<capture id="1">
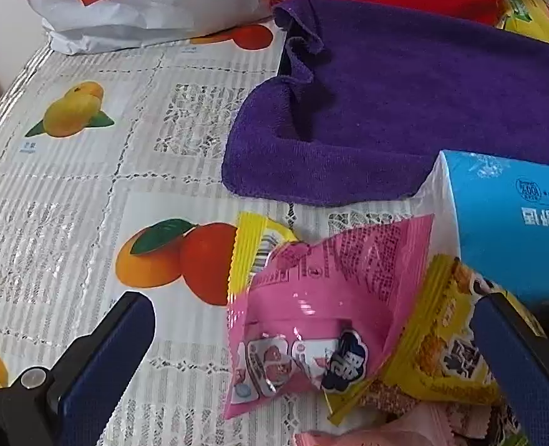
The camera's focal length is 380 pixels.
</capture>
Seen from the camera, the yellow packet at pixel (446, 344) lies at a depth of 0.133 meters.
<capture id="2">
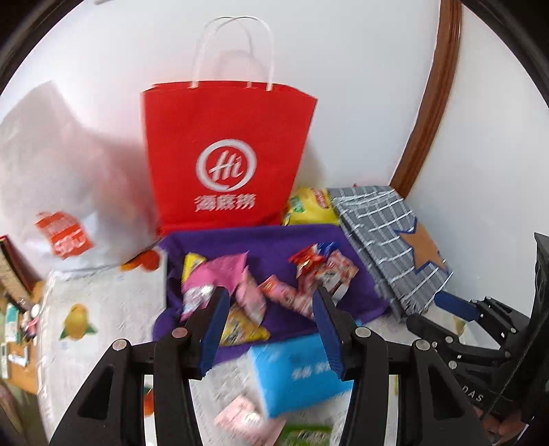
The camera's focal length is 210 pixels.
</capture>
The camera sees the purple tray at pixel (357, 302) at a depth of 0.331 meters.
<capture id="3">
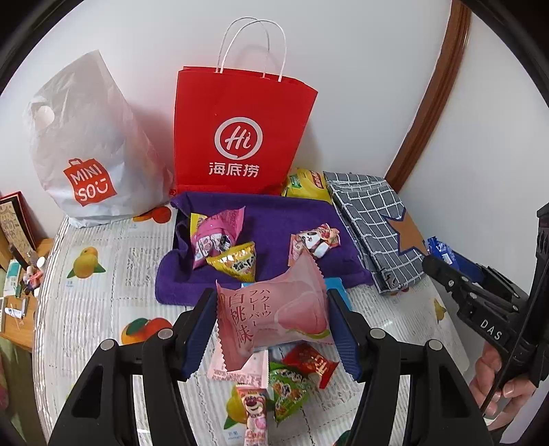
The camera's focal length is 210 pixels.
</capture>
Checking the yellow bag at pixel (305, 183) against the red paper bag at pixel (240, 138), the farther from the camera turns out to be the yellow bag.
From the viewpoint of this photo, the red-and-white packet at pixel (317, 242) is 0.345 meters away.
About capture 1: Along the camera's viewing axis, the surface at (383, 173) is 0.217 meters out.
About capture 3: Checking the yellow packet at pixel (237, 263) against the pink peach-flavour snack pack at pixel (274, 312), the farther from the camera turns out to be the yellow packet.
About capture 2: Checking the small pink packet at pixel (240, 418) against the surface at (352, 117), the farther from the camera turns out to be the surface at (352, 117).
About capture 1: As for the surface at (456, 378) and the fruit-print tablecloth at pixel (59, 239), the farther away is the fruit-print tablecloth at pixel (59, 239).
